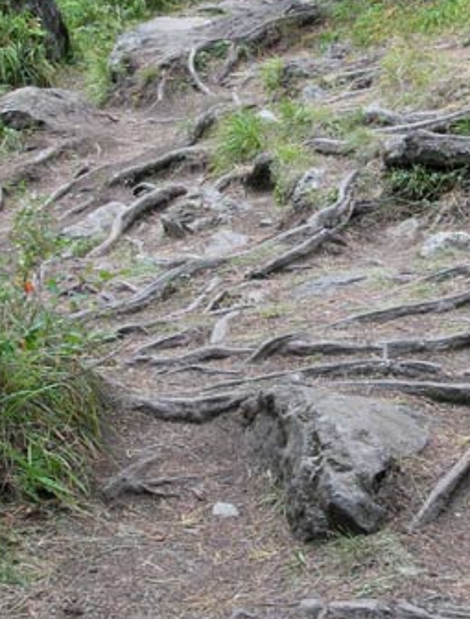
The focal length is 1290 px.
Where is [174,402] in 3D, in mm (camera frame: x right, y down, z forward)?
(-227, 347, 4949)

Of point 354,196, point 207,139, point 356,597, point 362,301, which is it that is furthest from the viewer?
point 207,139

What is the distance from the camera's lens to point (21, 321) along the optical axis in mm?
4743

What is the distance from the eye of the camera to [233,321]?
18.9 feet

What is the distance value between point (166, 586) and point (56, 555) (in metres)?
0.40

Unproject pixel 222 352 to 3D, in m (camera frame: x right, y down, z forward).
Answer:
(-0.05, 0.18, 5.36)

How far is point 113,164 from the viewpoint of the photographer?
879cm

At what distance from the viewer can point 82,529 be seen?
170 inches

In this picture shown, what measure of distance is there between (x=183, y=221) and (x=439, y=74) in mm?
1881

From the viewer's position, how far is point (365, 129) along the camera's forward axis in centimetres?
735

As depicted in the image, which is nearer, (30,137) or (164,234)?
(164,234)

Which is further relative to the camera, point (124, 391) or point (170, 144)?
point (170, 144)

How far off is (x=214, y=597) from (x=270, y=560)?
223 millimetres

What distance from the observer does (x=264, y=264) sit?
6327 millimetres

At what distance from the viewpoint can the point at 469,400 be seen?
4610mm

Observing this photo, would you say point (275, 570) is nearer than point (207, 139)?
Yes

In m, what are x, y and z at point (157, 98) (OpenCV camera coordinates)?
(-0.62, -1.69, 10.27)

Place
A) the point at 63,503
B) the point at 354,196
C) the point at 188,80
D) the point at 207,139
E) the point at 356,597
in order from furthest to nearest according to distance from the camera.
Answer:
the point at 188,80, the point at 207,139, the point at 354,196, the point at 63,503, the point at 356,597

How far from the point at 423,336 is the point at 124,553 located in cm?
160

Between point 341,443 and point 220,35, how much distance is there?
23.8ft

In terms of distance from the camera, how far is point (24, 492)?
437cm

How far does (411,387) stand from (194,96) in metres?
5.76

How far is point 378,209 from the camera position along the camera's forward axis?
6.66 m
